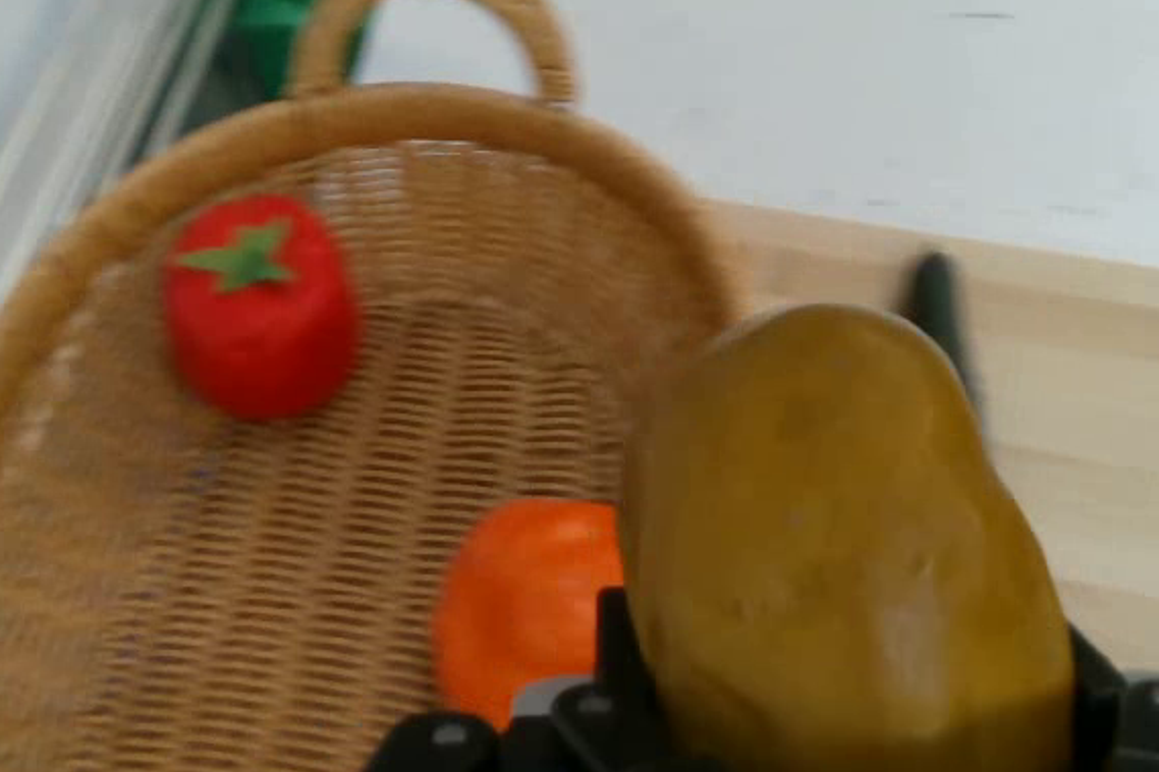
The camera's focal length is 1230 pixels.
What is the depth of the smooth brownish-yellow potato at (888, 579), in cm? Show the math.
Real size ≈ 4.8 cm
Endpoints: (648, 660), (1031, 532)
Size in the image = √((1031 − 648)² + (660 − 532)²) = 404 px
Distance from the camera = focal length × real size ÷ size in the image = 1230 × 4.8 ÷ 404 = 14.6 cm
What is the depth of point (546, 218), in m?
0.469
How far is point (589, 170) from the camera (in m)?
0.447
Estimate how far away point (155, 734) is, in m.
0.409
